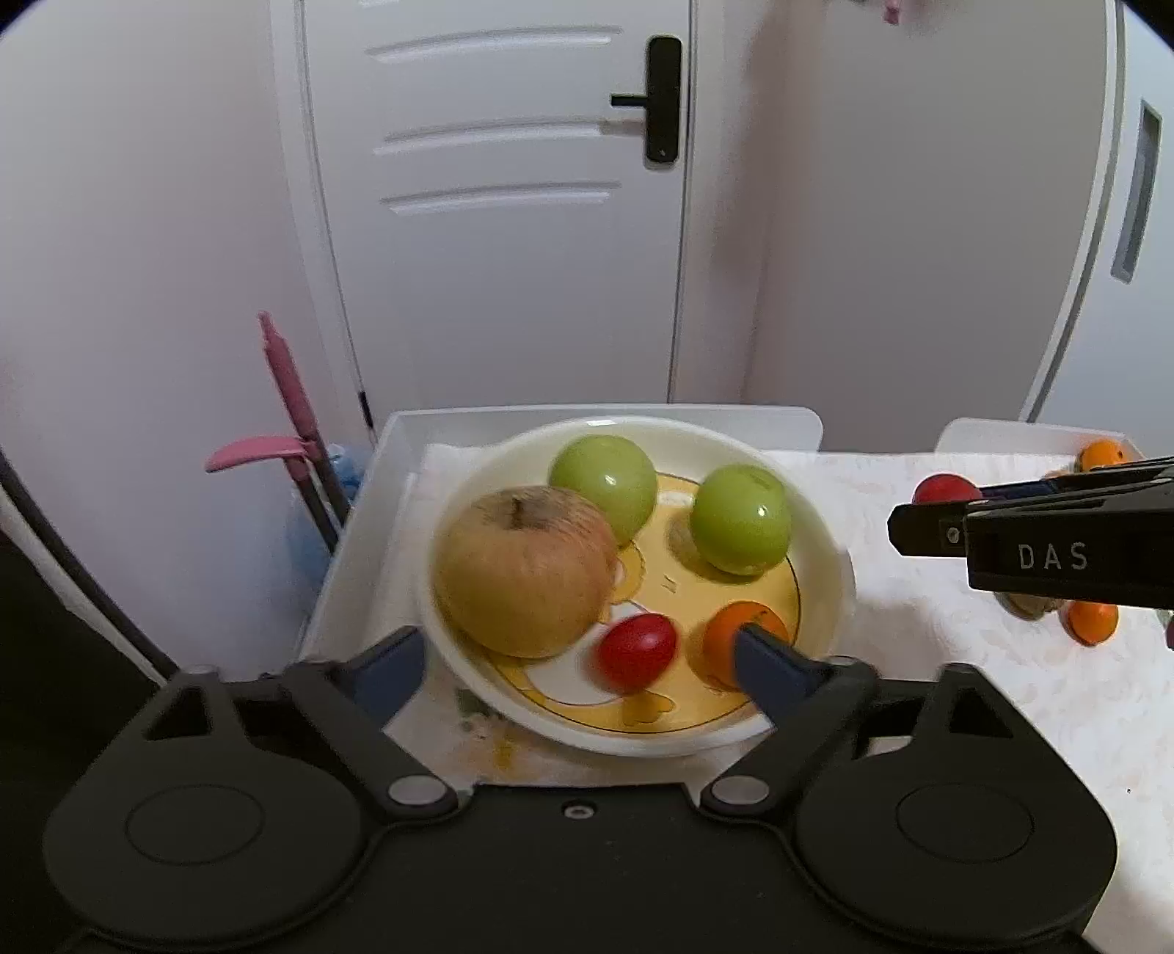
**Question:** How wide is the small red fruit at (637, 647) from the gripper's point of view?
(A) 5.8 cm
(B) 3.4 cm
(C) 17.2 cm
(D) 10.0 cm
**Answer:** B

